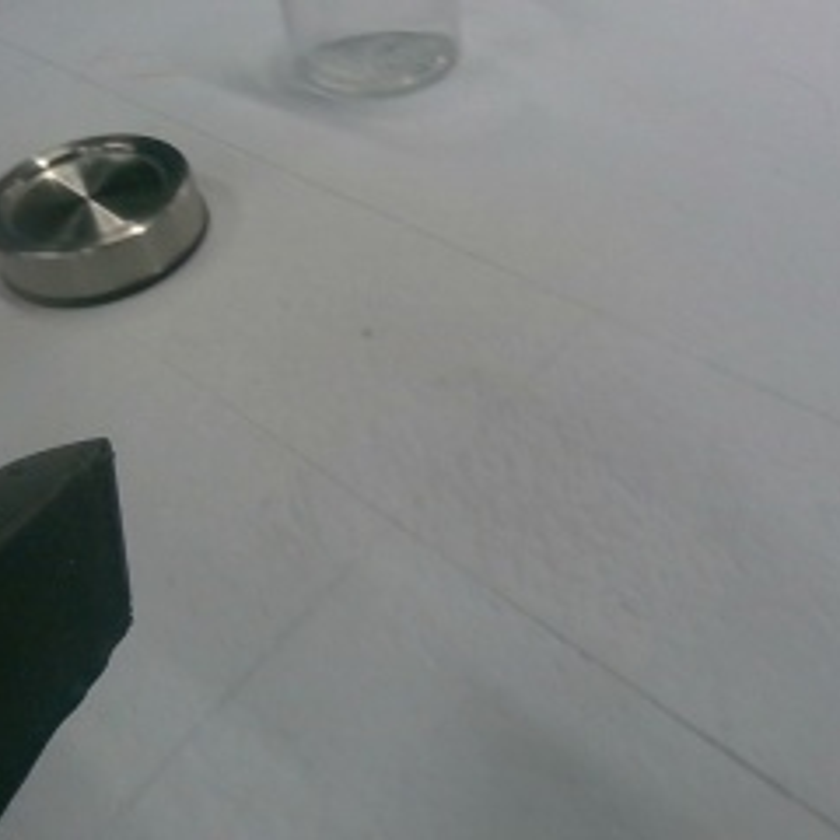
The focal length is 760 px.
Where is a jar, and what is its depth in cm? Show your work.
Position in the image: (369, 47)
Edge pixels: (285, 50), (460, 50)
Apparent span = 460 − 285 = 175 px
Real span ≈ 7.7 cm
Distance from the camera = focal length × real span ÷ apparent span = 760 × 7.7 ÷ 175 = 33.4 cm
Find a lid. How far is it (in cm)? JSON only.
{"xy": [89, 211], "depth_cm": 25.2}
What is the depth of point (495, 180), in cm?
27.8
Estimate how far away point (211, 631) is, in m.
0.174
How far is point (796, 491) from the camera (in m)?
0.188
